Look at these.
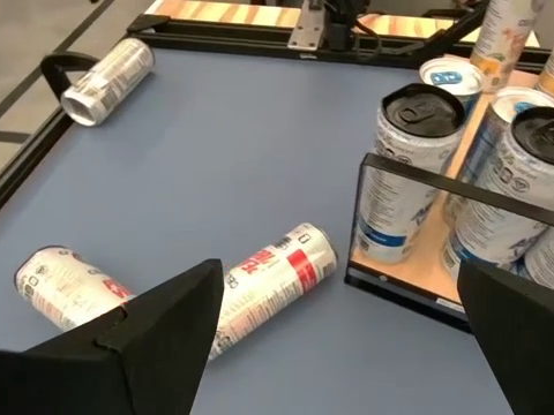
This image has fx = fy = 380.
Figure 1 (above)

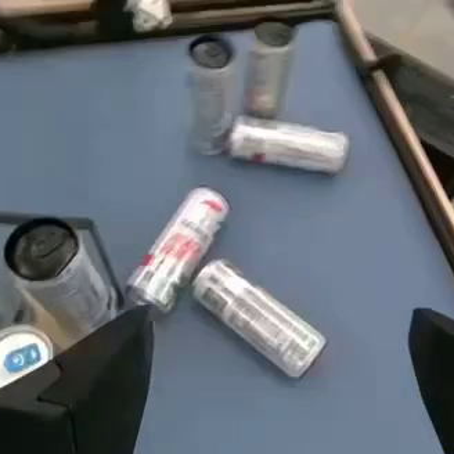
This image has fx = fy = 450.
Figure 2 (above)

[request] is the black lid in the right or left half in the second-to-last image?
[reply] right
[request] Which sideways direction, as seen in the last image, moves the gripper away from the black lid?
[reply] right
